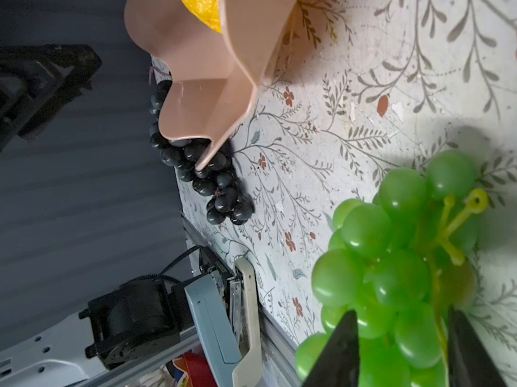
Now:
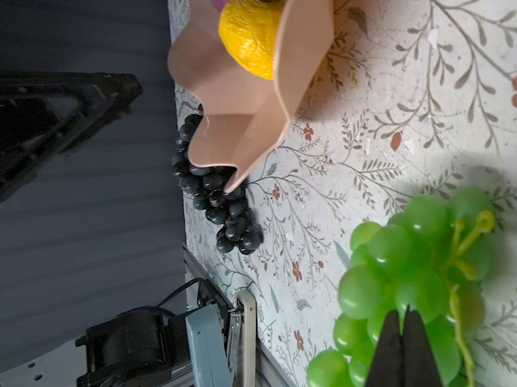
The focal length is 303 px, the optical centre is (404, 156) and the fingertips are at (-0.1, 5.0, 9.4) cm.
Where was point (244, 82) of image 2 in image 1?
[214, 43]
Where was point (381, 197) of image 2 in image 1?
[369, 167]
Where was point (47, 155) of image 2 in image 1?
[0, 141]
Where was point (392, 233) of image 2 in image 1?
[368, 214]
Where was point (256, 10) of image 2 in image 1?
out of view
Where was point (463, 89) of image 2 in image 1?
[457, 41]
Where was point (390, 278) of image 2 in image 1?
[370, 260]
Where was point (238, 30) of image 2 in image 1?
out of view
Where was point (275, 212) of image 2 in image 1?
[263, 182]
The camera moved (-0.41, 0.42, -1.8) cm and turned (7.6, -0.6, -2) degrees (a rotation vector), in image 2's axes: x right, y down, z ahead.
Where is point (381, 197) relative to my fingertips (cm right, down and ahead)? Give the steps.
Same point in image 1: (369, 167)
Lens distortion: small
Without the rotation = (369, 167) rotated by (-7.6, 0.6, 2) degrees = (371, 206)
Disparity in x = 371 - 381 = -10 px
Pixels from centre = 371 - 404 = -33 px
Depth = (focal length * move right - pixels from centre * move ahead) / disparity = (303 * (-0.41) - (-33) * (-1.8)) / (-10) = (-124.23 - 59.4) / (-10) = -183.63 / (-10) = 18.4 cm
Right of the camera ≈ -1.4 cm
Down from the camera ≈ 2.3 cm
From the fingertips = (right, down, depth) - fingertips = (-1.4, 2.3, 18.4) - (-0.1, 5.0, 9.4) = (-1.3, -2.7, 9.0) cm
Between the fingers? no
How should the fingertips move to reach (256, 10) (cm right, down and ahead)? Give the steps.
Same point in image 1: out of view, so can't triangulate
Depth by eye ≈ 19.3 cm
Right of the camera ≈ -9.4 cm
Down from the camera ≈ -8.8 cm
From the fingertips = (right, down, depth) - fingertips = (-9.4, -8.8, 19.3) - (-0.1, 5.0, 9.4) = (-9.3, -13.8, 9.9) cm
Between the fingers? no
